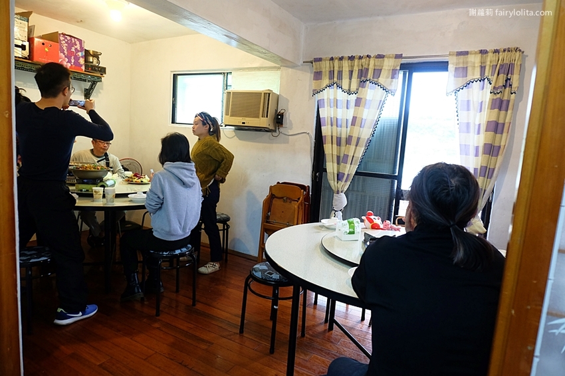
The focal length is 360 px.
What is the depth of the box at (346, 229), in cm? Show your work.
Opposite edges: (335, 229), (361, 228)
Actual size ≈ 14.7 cm
Apparent size = √((361 - 335)² + (229 - 228)²) = 26 px
Depth = focal length × actual size / apparent size = 360 × 14.7 / 26 = 203.5 cm
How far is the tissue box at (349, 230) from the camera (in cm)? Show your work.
Opposite edges: (336, 228), (361, 228)
Actual size ≈ 14.6 cm
Apparent size = 361 - 336 = 25 px
Depth = focal length × actual size / apparent size = 360 × 14.6 / 25 = 210.2 cm
